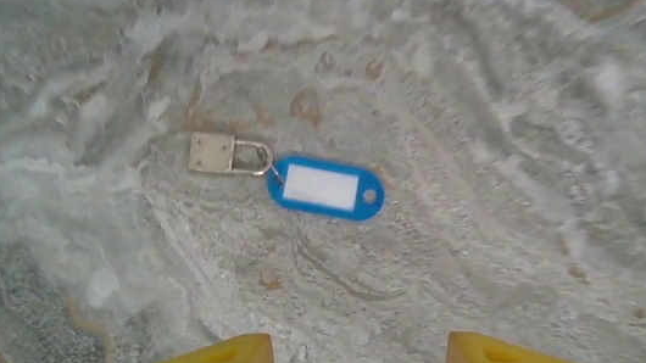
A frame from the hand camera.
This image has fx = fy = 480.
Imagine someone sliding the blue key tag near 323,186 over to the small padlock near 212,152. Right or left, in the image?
left
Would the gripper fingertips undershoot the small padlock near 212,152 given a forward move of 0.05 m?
Yes
